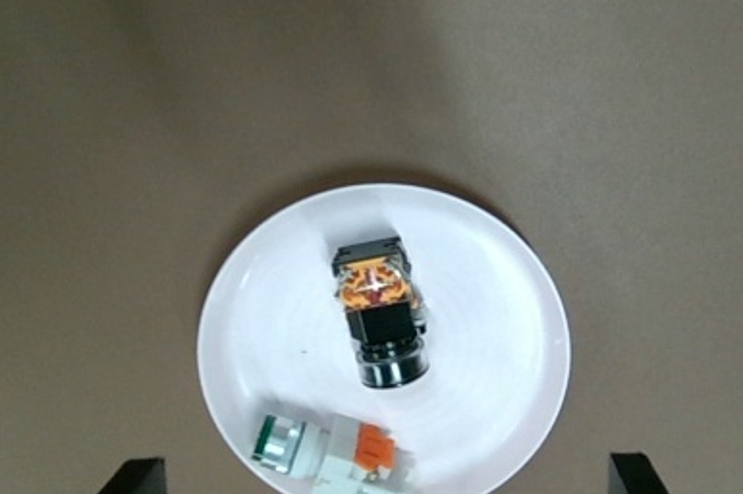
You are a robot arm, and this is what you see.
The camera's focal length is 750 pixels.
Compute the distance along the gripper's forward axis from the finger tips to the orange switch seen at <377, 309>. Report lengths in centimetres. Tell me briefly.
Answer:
Something like 18.4 cm.
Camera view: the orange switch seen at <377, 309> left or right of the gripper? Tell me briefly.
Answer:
The answer is left.
